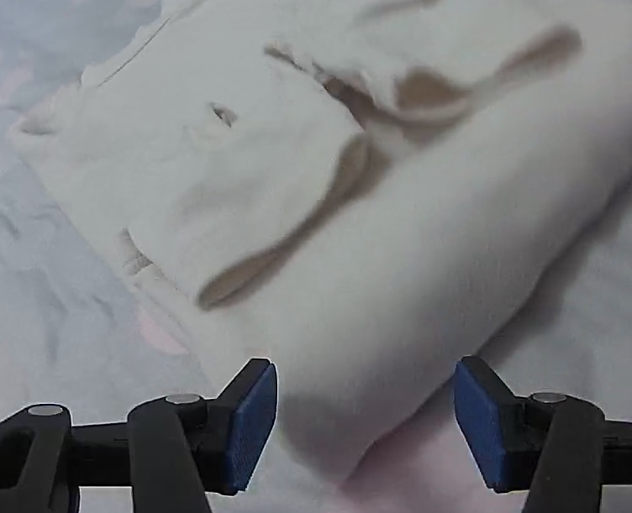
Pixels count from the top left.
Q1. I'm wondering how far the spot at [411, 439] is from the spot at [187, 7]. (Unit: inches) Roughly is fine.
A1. The estimated distance from the spot at [411, 439] to the spot at [187, 7] is 16 inches.

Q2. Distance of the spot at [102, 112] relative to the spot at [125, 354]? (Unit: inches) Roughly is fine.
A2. In the real scene, the spot at [125, 354] and the spot at [102, 112] are separated by 9 inches, point to point.

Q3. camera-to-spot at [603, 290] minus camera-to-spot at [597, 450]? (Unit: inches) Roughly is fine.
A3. The depth offset of the spot at [603, 290] relative to the spot at [597, 450] is 5 inches.

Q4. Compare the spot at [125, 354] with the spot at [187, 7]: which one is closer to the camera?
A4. In the depth comparison of the spot at [125, 354] and the spot at [187, 7], the closer one is the spot at [125, 354].

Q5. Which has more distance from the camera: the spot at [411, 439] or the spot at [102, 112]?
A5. Between the spot at [102, 112] and the spot at [411, 439], the one lying at greater depth is the spot at [102, 112].

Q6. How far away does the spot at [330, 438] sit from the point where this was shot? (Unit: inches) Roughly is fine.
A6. The depth of the spot at [330, 438] is 7 inches.

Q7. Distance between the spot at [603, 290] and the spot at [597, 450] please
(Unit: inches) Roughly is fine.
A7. The real-world distance between the spot at [603, 290] and the spot at [597, 450] is approximately 6 inches.

